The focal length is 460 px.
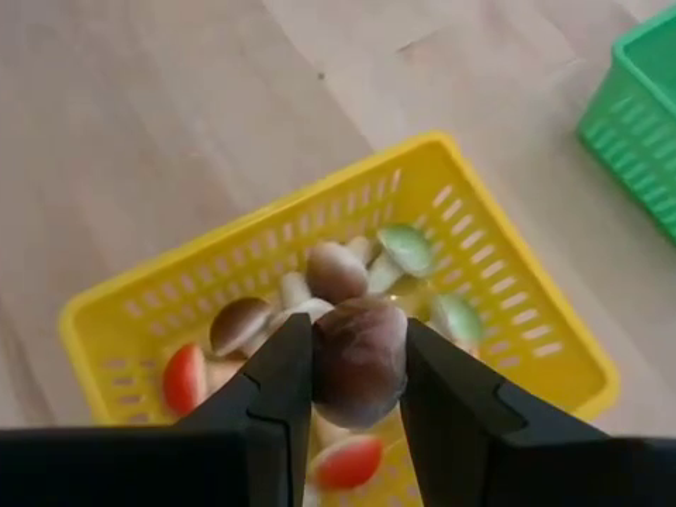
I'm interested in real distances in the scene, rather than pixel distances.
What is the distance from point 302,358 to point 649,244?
22.4cm

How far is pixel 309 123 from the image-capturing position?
239 mm

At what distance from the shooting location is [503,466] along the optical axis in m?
0.058

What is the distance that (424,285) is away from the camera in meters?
0.210

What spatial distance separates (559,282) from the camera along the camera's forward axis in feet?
0.732

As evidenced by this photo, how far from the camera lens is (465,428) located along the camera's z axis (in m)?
0.069

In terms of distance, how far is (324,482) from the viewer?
0.167m

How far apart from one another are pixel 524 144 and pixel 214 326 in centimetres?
18.3

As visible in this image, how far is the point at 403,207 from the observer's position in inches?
8.05

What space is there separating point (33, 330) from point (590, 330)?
0.828ft

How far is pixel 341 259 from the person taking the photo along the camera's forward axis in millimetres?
186

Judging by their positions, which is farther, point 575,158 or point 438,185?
point 575,158

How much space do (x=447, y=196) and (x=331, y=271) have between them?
0.055 metres

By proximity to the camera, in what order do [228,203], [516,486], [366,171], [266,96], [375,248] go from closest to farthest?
[516,486] < [366,171] < [375,248] < [228,203] < [266,96]

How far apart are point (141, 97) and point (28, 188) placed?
0.071 meters

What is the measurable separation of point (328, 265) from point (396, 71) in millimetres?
130

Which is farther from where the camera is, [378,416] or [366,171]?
[366,171]

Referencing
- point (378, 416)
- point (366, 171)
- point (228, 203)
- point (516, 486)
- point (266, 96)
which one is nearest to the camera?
point (516, 486)

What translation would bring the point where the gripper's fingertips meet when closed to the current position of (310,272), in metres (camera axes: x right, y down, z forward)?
(-0.018, -0.012, 0.082)

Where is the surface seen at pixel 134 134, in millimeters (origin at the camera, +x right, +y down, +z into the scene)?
(-103, -60, 228)

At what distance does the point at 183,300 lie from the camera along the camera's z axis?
175mm

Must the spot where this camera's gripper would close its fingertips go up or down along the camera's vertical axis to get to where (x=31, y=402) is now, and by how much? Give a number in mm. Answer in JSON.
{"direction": "down", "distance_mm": 43}

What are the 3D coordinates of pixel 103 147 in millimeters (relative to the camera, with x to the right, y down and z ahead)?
(-118, -53, 225)

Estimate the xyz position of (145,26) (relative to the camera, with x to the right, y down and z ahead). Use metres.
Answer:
(-0.107, -0.126, 0.250)

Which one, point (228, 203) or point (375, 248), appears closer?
point (375, 248)

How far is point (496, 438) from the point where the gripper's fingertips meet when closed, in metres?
0.052

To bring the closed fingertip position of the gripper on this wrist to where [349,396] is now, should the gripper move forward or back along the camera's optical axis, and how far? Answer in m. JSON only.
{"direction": "back", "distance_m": 0.018}
